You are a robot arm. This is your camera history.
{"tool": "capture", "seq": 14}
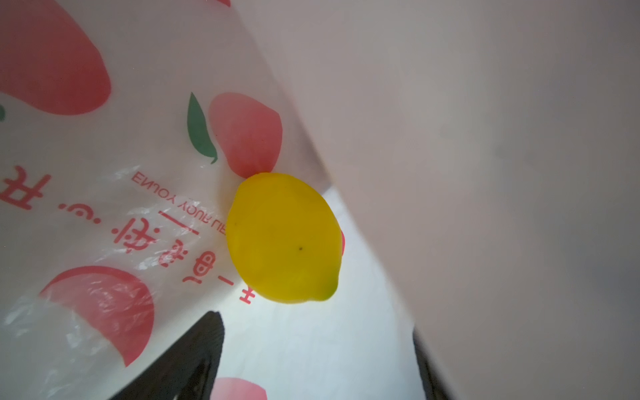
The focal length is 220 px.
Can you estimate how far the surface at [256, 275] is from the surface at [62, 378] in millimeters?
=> about 113 mm
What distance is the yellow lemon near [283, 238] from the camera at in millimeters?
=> about 127 mm
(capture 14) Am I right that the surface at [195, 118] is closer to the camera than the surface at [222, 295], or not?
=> yes
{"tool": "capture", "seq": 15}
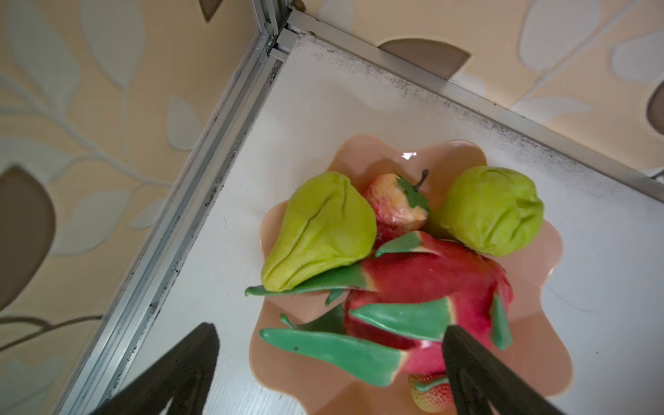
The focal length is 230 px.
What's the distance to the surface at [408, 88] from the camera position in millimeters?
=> about 271 mm
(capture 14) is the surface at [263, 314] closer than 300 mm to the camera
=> yes
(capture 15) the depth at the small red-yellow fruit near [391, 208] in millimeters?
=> about 178 mm
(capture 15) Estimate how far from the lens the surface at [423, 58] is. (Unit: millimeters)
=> about 282 mm
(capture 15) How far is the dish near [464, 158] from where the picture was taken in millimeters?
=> about 191 mm
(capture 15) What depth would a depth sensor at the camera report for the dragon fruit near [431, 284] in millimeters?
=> about 147 mm
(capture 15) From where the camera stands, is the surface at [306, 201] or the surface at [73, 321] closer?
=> the surface at [306, 201]
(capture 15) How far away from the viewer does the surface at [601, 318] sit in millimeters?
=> about 246 mm
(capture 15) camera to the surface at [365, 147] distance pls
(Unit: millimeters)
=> about 193 mm
